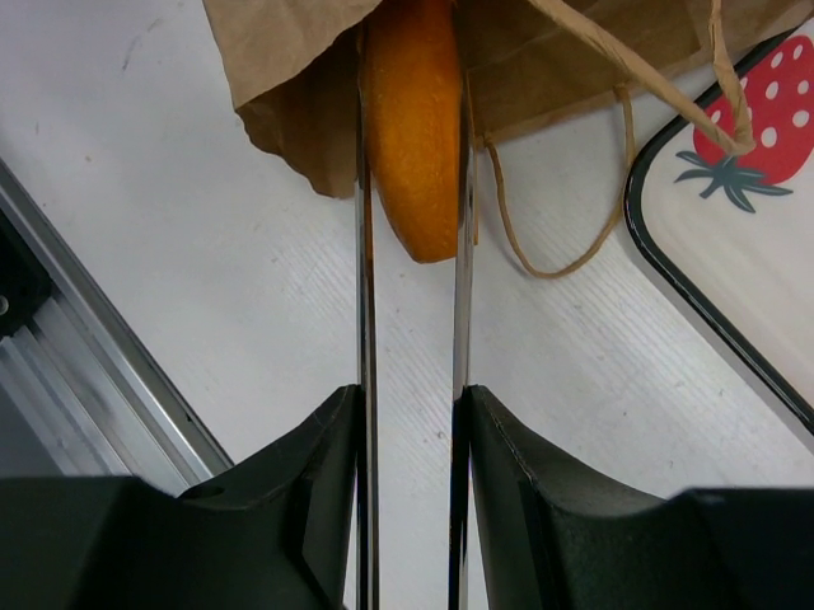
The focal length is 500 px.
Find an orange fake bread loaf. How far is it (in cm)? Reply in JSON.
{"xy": [411, 69], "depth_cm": 18.4}
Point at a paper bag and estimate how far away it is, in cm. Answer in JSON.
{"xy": [286, 50], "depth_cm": 17.1}
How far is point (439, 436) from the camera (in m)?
0.289
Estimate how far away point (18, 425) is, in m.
0.345
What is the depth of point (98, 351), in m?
0.334
